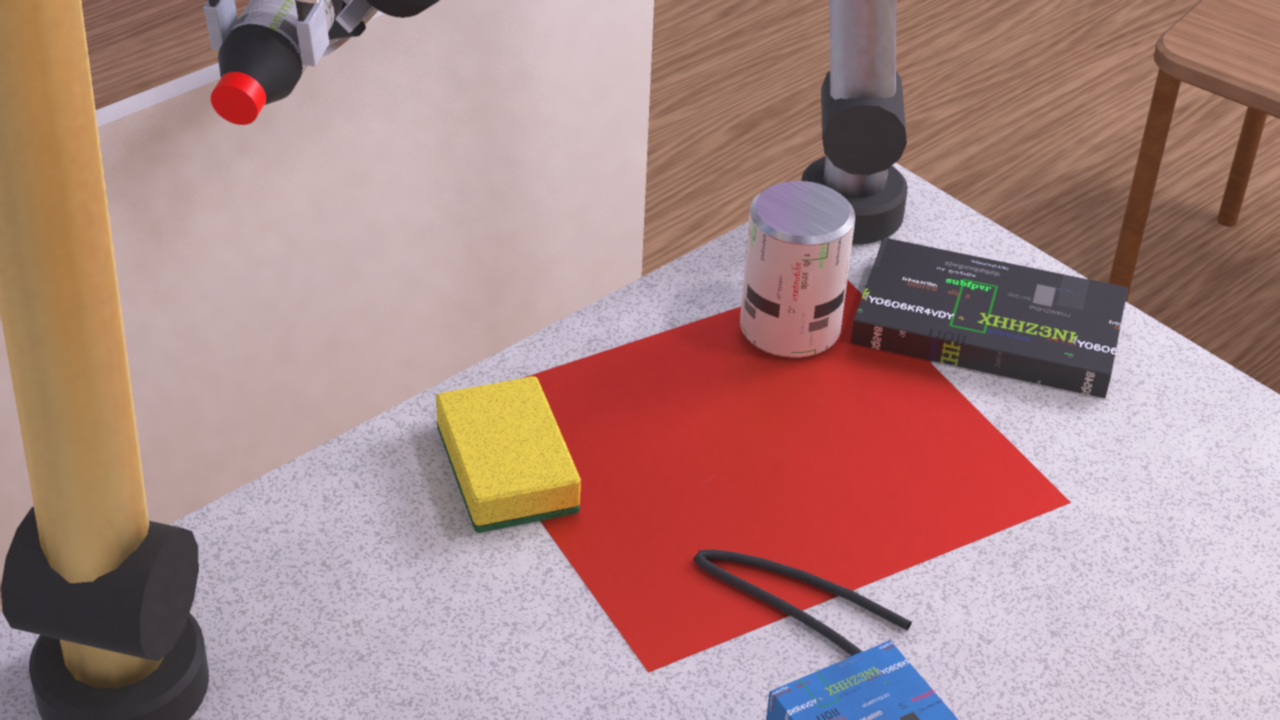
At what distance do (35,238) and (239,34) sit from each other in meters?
0.281

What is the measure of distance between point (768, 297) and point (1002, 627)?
29.9 cm

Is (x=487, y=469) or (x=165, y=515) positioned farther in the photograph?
(x=165, y=515)

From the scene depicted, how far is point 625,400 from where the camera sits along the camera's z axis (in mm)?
1412

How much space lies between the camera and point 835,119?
4.899 feet

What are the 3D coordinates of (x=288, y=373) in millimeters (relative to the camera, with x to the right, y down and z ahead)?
(-306, 12, 1746)

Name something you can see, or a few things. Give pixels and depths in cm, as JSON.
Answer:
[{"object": "bottle", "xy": [261, 59], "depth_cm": 119.8}, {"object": "sponge", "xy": [507, 454], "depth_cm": 132.1}]

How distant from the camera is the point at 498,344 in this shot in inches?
75.87

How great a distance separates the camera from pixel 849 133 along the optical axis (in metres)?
1.501

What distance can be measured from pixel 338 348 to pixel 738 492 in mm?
552

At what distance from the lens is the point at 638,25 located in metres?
1.827

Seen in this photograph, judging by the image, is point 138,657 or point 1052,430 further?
point 1052,430

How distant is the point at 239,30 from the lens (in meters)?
1.207

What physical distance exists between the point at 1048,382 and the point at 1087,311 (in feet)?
0.233

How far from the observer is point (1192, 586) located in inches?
50.96

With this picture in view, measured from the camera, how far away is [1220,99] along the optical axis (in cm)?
307.8

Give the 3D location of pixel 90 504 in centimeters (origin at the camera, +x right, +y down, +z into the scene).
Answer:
(-29.2, 7.7, 106.7)

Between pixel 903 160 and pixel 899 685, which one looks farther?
pixel 903 160
